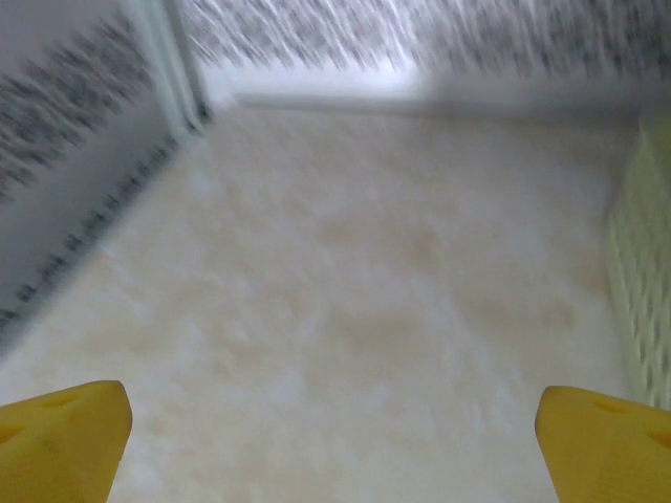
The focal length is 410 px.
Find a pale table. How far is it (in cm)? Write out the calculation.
Position in the image: (346, 294)
Edge pixels: (47, 305), (608, 305)
Size in pixels = 608 - 47 = 561 px
Actual size ≈ 35.8 cm
Distance = focal length × actual size / size in pixels = 410 × 35.8 / 561 = 26.2 cm
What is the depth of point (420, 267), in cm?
27.3
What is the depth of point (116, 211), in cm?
41.0
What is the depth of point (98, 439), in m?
0.083
